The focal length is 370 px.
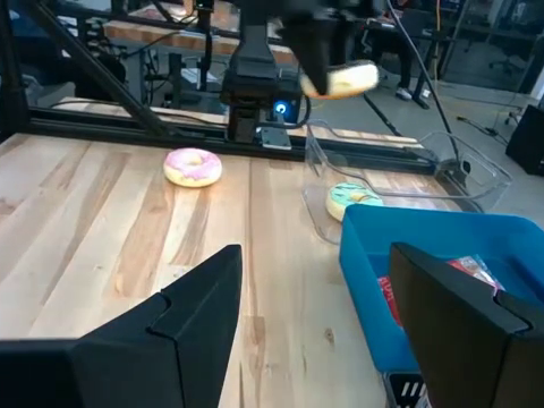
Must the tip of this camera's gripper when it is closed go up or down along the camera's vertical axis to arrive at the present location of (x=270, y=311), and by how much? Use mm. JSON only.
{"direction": "down", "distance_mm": 88}

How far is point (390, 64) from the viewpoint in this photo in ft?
14.185

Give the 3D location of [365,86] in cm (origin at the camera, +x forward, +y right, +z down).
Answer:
(38.0, 9.8, -12.3)

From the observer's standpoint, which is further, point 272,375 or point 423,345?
point 272,375

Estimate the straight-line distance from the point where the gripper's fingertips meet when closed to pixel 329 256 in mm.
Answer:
346

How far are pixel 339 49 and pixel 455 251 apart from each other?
0.962 feet

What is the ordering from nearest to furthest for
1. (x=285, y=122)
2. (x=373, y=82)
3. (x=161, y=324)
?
(x=161, y=324)
(x=373, y=82)
(x=285, y=122)

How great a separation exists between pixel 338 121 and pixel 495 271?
2.989 meters

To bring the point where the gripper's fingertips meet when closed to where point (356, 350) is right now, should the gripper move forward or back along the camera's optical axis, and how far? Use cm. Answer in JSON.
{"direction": "forward", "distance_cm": 22.8}

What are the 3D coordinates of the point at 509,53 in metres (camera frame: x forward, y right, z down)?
(4.316, 2.912, -1.840)

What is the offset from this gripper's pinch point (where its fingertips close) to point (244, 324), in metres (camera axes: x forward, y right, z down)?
(0.237, -0.041, 0.095)

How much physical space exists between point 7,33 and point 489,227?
0.702 m

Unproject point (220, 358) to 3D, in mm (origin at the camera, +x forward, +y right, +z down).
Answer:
(83, -11, 35)

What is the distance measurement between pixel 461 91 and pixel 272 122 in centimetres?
473.4

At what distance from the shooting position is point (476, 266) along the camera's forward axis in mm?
420

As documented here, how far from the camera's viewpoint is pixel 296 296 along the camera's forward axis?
0.384 meters

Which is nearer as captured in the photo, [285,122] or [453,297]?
[453,297]

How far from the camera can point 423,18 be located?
399.7 centimetres

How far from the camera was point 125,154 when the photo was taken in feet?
1.928

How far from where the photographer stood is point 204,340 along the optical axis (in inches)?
2.82

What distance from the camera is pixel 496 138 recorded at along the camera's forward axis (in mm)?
3593

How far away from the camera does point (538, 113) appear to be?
2948 mm

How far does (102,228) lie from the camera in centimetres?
43.3

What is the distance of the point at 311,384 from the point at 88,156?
1.516ft

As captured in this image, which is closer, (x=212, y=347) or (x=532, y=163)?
(x=212, y=347)

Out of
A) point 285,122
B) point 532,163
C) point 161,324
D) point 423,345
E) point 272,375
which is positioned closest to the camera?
point 161,324

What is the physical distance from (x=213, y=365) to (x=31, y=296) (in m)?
0.336
